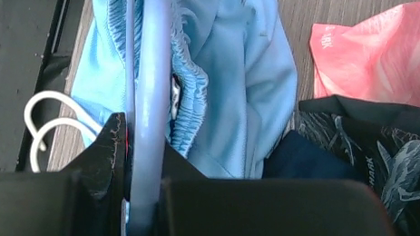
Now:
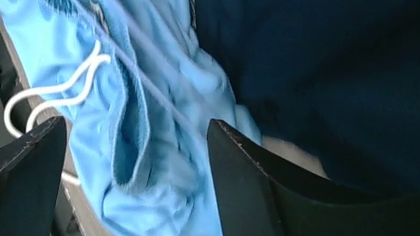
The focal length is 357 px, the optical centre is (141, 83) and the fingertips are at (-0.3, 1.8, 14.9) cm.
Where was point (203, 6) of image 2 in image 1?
[290, 148]
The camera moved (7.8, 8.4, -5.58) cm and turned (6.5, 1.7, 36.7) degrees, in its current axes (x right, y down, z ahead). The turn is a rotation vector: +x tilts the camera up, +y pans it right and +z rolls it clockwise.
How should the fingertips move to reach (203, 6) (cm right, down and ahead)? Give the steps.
Same point in image 1: (290, 148)
Lens distortion: small
With the camera's turn undone = (290, 148) rotated by (-6.5, -1.7, -36.7) degrees = (302, 87)
Disparity in x = 302 − 203 = 99 px
Pixels from centre = 302 − 141 = 161 px
Depth = (focal length × move right − pixels from centre × move ahead) ÷ disparity = (357 × 7.8 − 161 × (-5.58)) ÷ 99 = (2784.6 − (-898.38)) ÷ 99 = 3682.98 ÷ 99 = 37.2 cm
Right of the camera = (x − centre x) × depth ÷ focal length = (203 − 141) × 37.2 ÷ 357 = 6.5 cm
Down from the camera = (y − centre y) × depth ÷ focal length = (6 − 83) × 37.2 ÷ 357 = -8.0 cm
From the fingertips = (right, down, depth) − fingertips = (6.5, -8.0, 37.2) − (-0.3, 1.8, 14.9) = (6.8, -9.8, 22.3) cm
Would closing now pinch that exact spot? no
